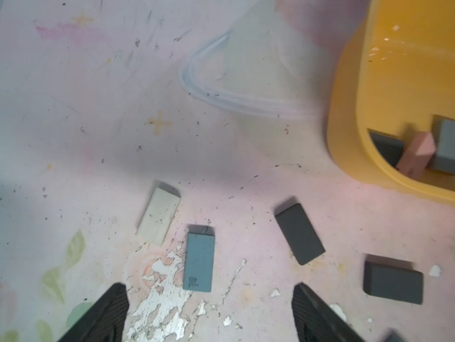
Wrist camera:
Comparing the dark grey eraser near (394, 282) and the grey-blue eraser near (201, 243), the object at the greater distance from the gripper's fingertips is the dark grey eraser.
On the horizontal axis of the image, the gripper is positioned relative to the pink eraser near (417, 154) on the left.
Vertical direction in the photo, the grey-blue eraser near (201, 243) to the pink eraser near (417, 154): up.
